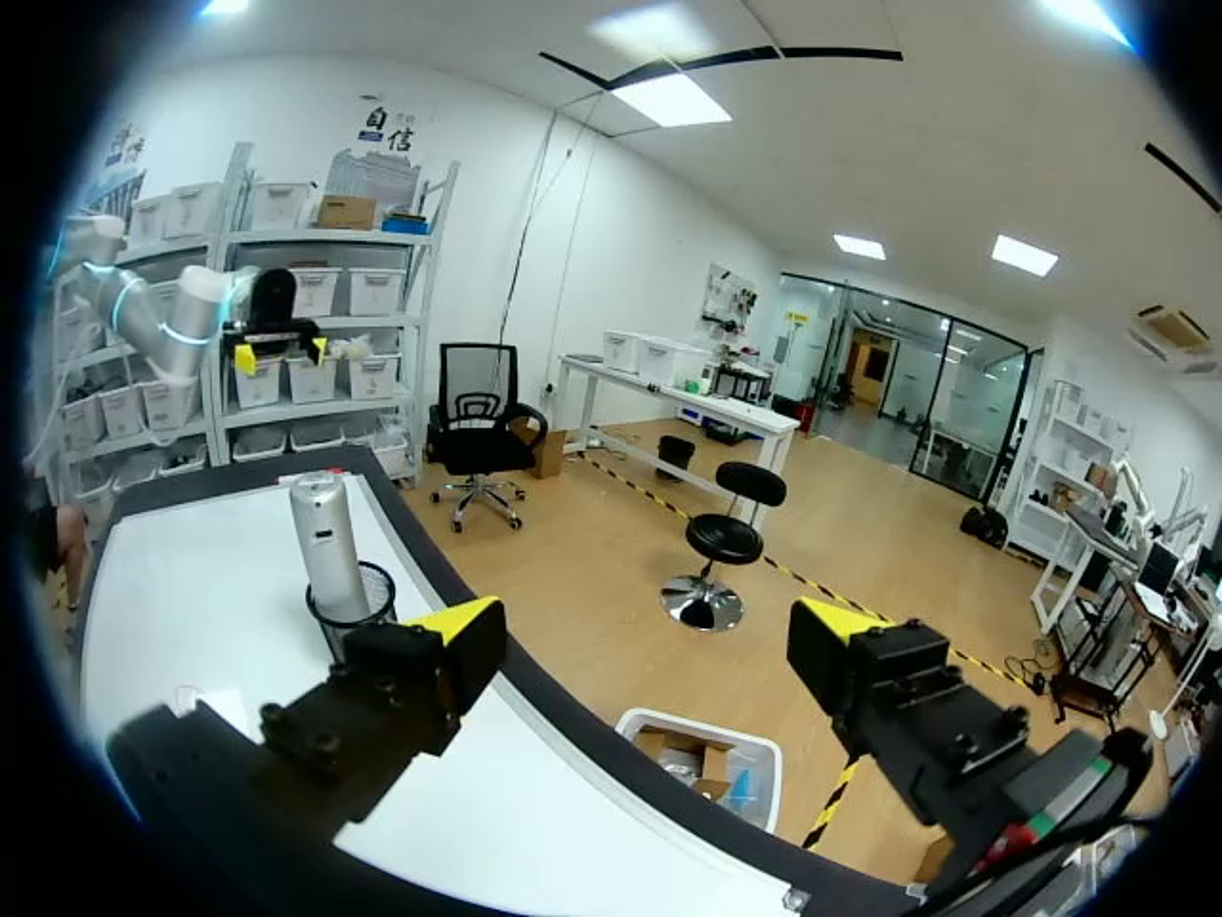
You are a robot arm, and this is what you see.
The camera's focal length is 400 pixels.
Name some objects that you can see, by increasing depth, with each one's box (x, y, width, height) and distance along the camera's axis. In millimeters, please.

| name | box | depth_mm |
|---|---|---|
| white storage bin | [617, 707, 166, 126] | 766 |
| cardboard box | [634, 726, 97, 74] | 767 |
| cardboard box | [317, 195, 59, 34] | 1235 |
| white storage bin | [286, 355, 52, 48] | 1433 |
| white storage bin | [349, 267, 58, 48] | 1516 |
| white storage bin | [349, 355, 50, 46] | 1649 |
| black office chair | [661, 462, 126, 170] | 1702 |
| white workbench | [554, 355, 244, 167] | 1843 |
| black office chair | [430, 342, 118, 191] | 1956 |
| white storage bin | [603, 331, 37, 42] | 2398 |
| black trash can | [655, 436, 40, 45] | 2848 |

